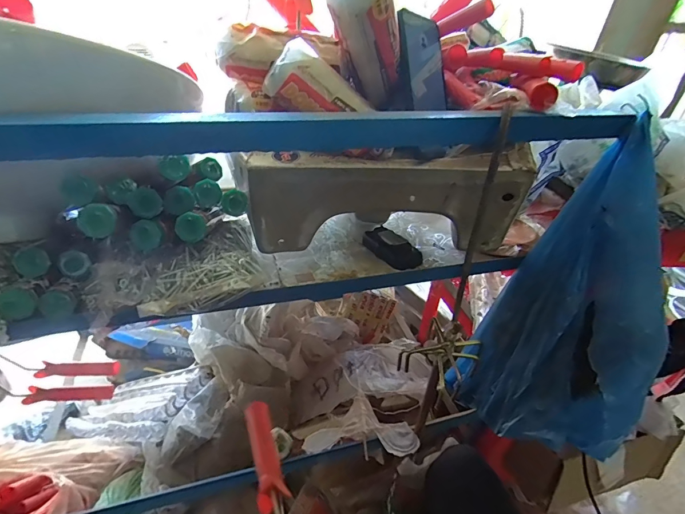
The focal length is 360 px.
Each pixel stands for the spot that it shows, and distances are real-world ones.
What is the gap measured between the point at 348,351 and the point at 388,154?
2.224ft

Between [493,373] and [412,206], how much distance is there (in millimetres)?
293

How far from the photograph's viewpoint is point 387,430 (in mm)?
746

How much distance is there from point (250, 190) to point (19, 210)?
0.28m

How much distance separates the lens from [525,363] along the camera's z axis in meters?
0.52

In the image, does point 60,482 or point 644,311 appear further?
point 60,482

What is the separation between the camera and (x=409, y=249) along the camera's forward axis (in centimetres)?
54.6

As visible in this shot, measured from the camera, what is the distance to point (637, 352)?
17.44 inches

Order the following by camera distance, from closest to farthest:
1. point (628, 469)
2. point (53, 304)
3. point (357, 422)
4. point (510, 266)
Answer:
point (53, 304) < point (510, 266) < point (357, 422) < point (628, 469)

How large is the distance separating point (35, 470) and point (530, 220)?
97.4 cm

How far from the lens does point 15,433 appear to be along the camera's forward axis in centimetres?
108.5

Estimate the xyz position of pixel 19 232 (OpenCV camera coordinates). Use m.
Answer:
(-0.391, -0.030, 0.437)

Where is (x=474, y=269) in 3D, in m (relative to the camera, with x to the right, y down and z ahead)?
(0.189, 0.018, 0.519)

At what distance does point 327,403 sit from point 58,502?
0.54 m

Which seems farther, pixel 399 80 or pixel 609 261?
pixel 609 261

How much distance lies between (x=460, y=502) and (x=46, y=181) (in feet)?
2.52

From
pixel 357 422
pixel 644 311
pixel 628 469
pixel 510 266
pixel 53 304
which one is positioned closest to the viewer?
pixel 53 304

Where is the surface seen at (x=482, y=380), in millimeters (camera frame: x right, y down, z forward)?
(217, 191, 563)

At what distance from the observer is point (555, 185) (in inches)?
24.12

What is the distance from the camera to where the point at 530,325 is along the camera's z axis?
0.51m

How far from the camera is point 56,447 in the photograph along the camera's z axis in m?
0.72

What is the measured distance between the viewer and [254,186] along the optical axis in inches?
16.34
